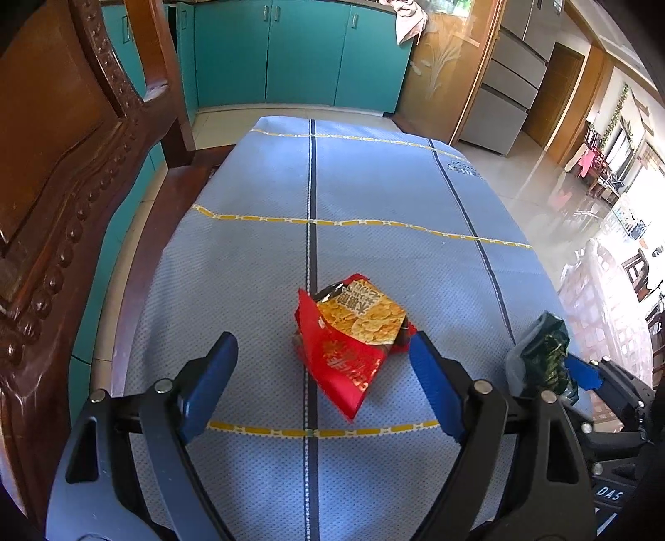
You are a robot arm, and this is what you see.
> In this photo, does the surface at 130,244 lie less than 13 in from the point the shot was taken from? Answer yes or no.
No
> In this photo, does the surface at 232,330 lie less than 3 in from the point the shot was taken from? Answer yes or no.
No
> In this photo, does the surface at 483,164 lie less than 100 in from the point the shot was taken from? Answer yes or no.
Yes
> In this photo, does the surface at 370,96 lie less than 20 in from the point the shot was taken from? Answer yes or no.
No
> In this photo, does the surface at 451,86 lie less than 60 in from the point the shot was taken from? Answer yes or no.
Yes
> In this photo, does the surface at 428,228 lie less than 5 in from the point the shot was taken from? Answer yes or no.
No
